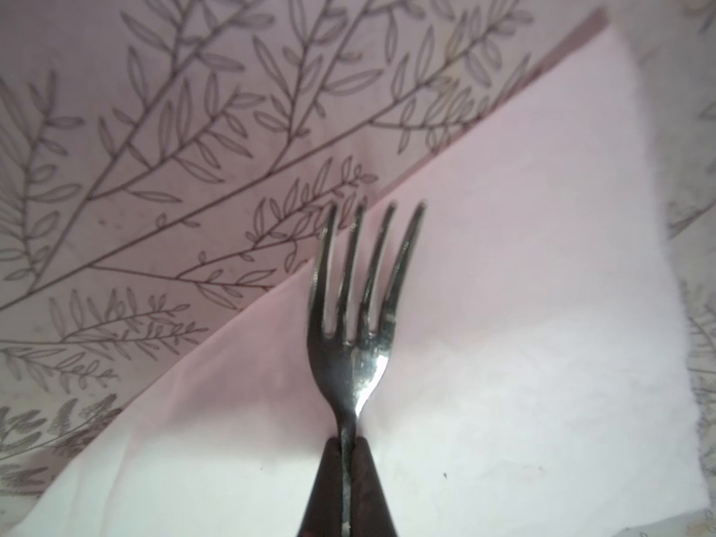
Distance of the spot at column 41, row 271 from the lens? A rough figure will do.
It's about 6 cm away.
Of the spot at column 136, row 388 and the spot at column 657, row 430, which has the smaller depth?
The spot at column 136, row 388, I think.
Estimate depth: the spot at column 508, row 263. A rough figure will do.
Looks like 7 cm.
